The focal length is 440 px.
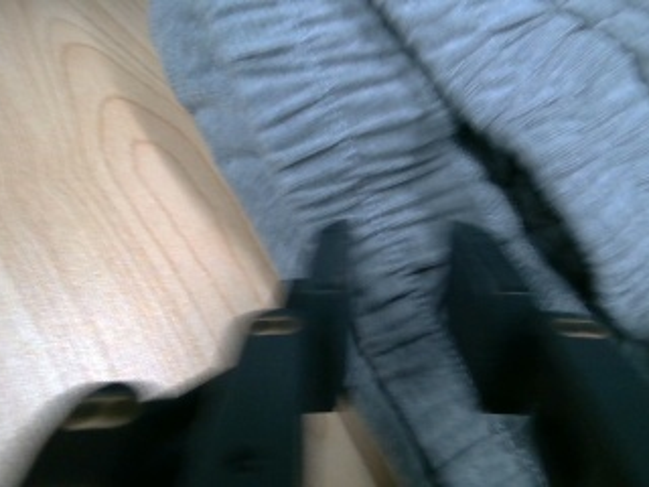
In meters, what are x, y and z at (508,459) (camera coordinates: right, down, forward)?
(0.037, 0.044, 0.086)

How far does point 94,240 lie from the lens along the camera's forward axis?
0.13 meters

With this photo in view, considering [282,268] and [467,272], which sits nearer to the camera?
[467,272]

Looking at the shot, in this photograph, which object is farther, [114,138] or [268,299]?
[114,138]

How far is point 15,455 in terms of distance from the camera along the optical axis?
0.11 meters

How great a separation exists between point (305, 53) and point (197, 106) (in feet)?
0.11

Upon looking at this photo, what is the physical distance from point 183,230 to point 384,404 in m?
0.07

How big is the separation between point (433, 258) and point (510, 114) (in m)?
0.04

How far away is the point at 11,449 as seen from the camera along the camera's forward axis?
106mm

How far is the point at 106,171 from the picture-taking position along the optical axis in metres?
0.14

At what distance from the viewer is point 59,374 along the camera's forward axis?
11.3 cm

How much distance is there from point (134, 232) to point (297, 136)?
5.7 centimetres

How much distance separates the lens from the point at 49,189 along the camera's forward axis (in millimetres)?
135

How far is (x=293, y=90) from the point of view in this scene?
108 millimetres

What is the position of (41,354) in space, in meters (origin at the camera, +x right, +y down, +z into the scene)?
(-0.069, 0.027, 0.115)

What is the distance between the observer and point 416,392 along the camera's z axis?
0.09m

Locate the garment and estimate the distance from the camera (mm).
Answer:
[501, 143], 105 mm

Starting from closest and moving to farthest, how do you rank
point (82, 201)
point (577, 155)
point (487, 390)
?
point (487, 390), point (577, 155), point (82, 201)
